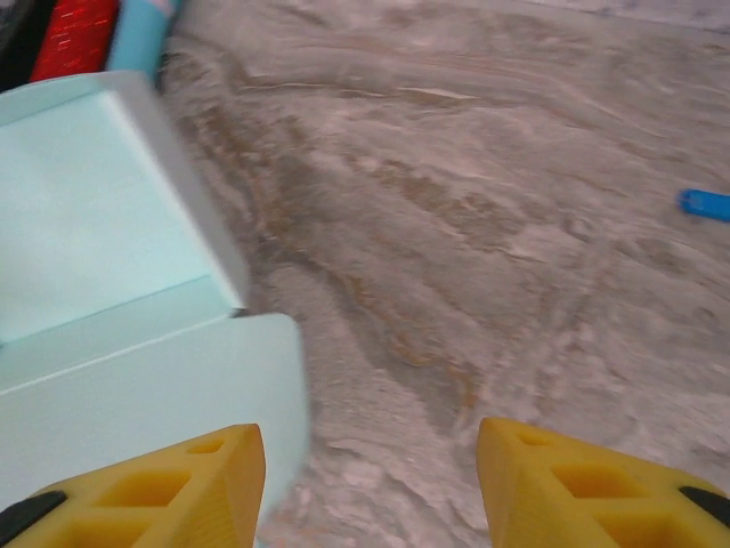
Distance of the spot at pixel column 610, row 392 from the lens? Measure in cm. -> 29.2 cm.
From the camera, how far is the spot at pixel column 605, row 147? Measure in cm. -> Approximately 36.0 cm.
What depth does the camera see the spot at pixel column 139, row 405 at? Measure in cm. -> Approximately 19.3 cm.
the spot at pixel column 194, row 146 further from lens than the spot at pixel column 108, row 417
True or false? -> true
